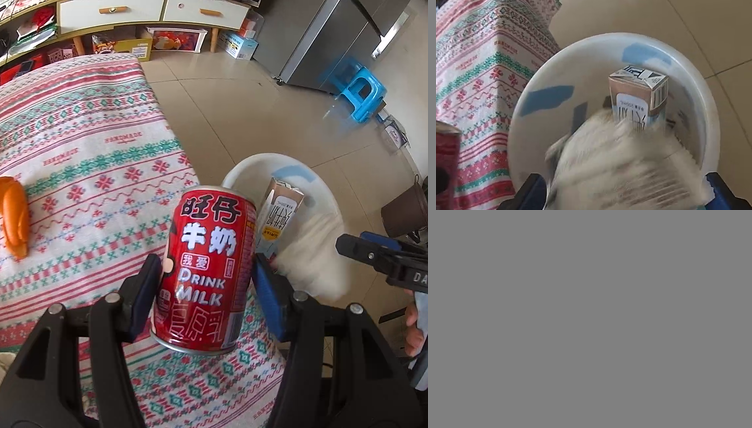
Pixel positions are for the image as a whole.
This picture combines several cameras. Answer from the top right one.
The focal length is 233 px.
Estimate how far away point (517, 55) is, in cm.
26.6
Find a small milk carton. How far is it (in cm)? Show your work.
Pixel: (640, 96)
Edge pixels: (609, 92), (666, 101)
Size in pixels = √((666 − 609)² + (101 − 92)²) = 58 px
Actual size ≈ 5.5 cm
Depth = focal length × actual size / size in pixels = 233 × 5.5 / 58 = 22.1 cm
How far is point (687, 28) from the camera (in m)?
0.543
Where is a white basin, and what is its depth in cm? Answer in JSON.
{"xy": [710, 113], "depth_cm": 15.7}
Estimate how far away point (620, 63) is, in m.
0.234
